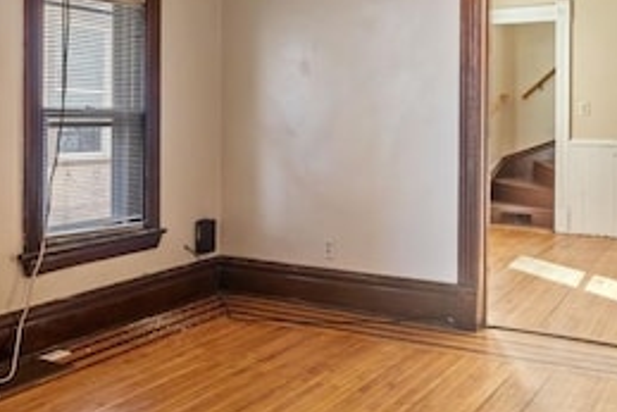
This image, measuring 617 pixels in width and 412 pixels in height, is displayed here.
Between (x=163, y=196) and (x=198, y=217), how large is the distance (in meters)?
0.37

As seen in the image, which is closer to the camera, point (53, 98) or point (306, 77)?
point (53, 98)

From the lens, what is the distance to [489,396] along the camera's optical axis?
3.24m

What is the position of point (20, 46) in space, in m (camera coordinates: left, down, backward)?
(1.33, -0.75, -3.54)

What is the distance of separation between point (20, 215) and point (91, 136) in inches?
24.4

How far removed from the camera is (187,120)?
4.65 metres

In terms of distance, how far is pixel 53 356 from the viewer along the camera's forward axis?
373cm

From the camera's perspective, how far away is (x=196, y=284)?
4786 millimetres

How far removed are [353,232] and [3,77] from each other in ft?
6.85

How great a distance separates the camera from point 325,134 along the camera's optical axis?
457 centimetres

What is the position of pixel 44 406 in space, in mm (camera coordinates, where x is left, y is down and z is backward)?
(1038, 775, -3148)

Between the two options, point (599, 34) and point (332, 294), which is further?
point (599, 34)

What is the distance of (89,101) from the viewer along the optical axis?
402 cm

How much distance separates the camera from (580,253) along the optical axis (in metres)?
6.37

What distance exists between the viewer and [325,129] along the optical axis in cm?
457

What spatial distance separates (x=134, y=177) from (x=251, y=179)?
2.60 feet

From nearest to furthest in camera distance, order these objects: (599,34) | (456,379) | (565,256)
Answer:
(456,379) → (565,256) → (599,34)

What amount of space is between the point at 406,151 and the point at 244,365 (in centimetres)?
150

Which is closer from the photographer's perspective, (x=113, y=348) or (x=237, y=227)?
(x=113, y=348)

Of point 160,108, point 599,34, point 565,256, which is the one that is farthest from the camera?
point 599,34

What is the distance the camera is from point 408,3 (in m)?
4.20

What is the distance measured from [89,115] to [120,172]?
0.41m

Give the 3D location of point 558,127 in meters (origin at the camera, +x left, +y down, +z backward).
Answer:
(-2.50, -0.80, -7.61)
